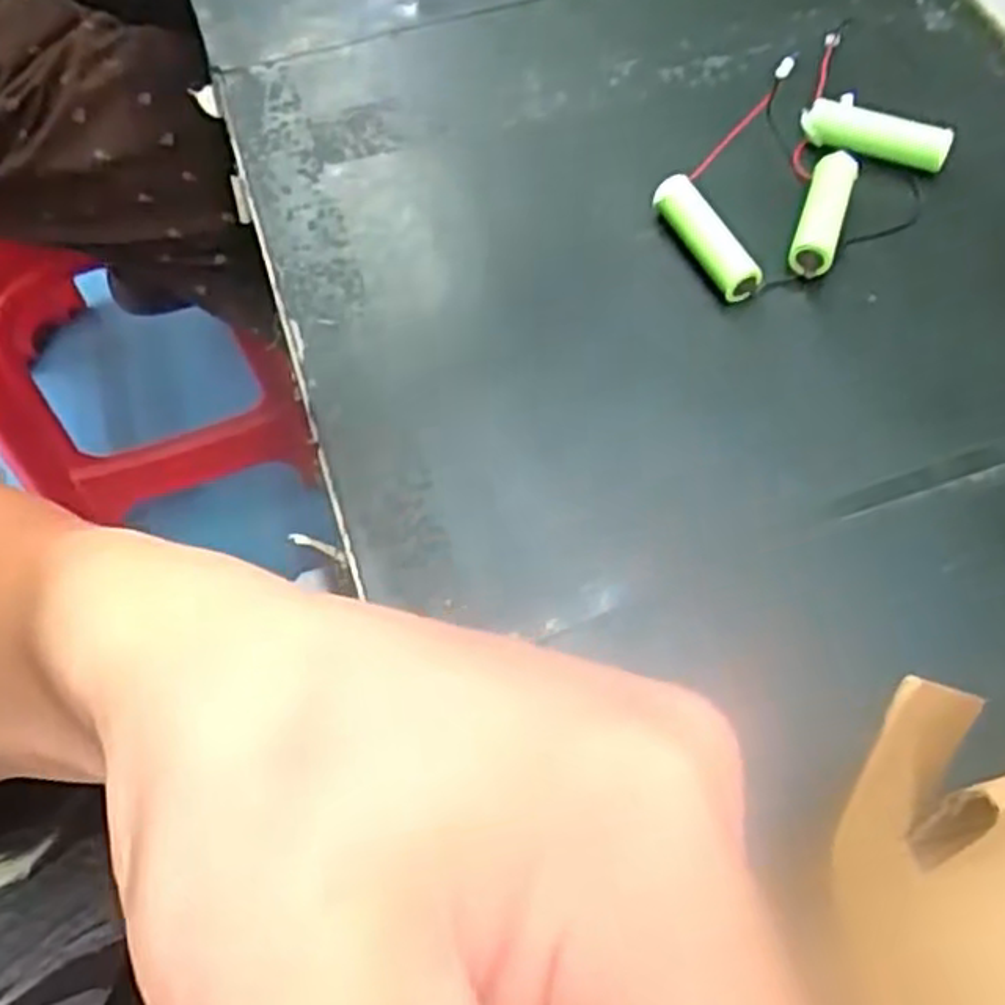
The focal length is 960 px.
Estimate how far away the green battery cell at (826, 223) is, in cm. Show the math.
Opposite edges: (842, 150), (803, 279)
Real size ≈ 4.7 cm
Size in the image = sqrt((842 - 803)^2 + (279 - 150)^2) = 135 px
Depth = focal length * real size / size in the image = 960 * 4.7 / 135 = 33.4 cm
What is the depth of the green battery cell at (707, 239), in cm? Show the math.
Opposite edges: (662, 181), (751, 297)
Real size ≈ 5.1 cm
Size in the image = sqrt((751 - 662)^2 + (297 - 181)^2) = 146 px
Depth = focal length * real size / size in the image = 960 * 5.1 / 146 = 33.5 cm
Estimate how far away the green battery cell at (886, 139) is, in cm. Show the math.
Opposite edges: (801, 113), (951, 148)
Real size ≈ 5.7 cm
Size in the image = sqrt((951 - 801)^2 + (148 - 113)^2) = 154 px
Depth = focal length * real size / size in the image = 960 * 5.7 / 154 = 35.5 cm
